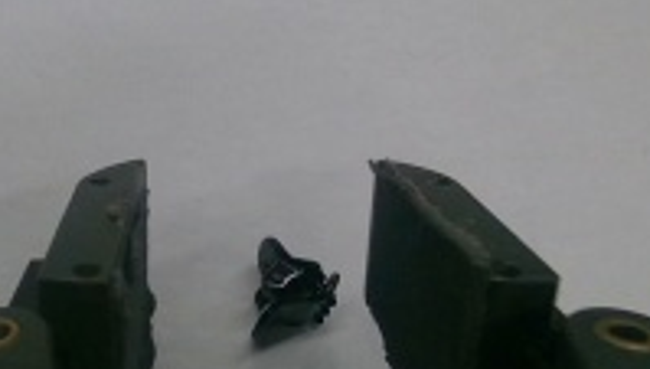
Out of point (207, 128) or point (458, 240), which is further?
point (207, 128)

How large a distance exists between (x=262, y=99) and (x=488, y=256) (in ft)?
0.254

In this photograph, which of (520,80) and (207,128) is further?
(520,80)

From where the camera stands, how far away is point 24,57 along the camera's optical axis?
134 millimetres

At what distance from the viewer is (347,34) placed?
16.3cm

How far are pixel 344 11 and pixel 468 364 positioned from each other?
0.108m

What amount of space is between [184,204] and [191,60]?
0.035 meters

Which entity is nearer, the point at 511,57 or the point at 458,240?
the point at 458,240

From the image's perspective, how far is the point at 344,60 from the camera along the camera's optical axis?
159 mm

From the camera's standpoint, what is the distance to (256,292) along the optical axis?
0.118 meters

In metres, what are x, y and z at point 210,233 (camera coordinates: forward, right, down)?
(0.125, -0.020, 0.009)

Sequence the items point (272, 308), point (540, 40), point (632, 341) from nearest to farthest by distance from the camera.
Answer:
1. point (632, 341)
2. point (272, 308)
3. point (540, 40)

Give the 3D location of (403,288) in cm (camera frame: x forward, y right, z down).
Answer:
(9.4, 1.0, 1.3)

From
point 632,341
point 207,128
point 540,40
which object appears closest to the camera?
point 632,341

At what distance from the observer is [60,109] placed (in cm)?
13.0

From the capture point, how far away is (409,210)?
0.092 m

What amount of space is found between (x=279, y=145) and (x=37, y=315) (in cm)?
7.8

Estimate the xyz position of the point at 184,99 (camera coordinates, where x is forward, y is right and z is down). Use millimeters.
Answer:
(140, -28, -17)

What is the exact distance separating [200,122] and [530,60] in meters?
0.082

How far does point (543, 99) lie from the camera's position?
169 millimetres

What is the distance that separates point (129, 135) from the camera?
0.430 feet

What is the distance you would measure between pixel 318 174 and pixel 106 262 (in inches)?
2.80

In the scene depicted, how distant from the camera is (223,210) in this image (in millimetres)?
128
